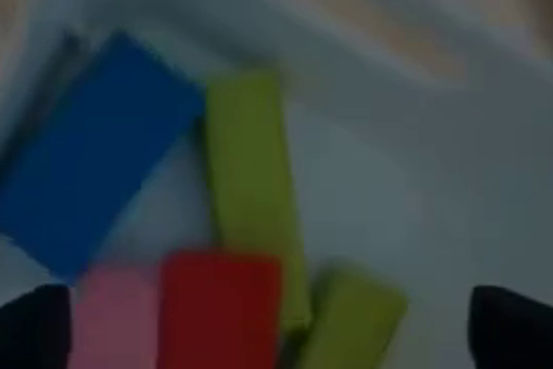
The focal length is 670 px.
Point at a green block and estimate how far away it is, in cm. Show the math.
Location: (254, 198)
Edges: (216, 208), (292, 197)
Size in the image = sqrt((292 - 216)**2 + (208 - 197)**2) = 77 px
Real size ~ 2.3 cm
Distance from the camera = focal length * real size / size in the image = 670 * 2.3 / 77 = 20.0 cm
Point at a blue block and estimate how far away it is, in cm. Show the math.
Location: (131, 107)
Edges: (22, 247), (161, 64)
Size in the image = sqrt((161 - 22)**2 + (247 - 64)**2) = 230 px
Real size ~ 5.9 cm
Distance from the camera = focal length * real size / size in the image = 670 * 5.9 / 230 = 17.2 cm
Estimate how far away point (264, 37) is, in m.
0.180
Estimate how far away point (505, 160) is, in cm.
17.7
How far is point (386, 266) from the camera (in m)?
0.218
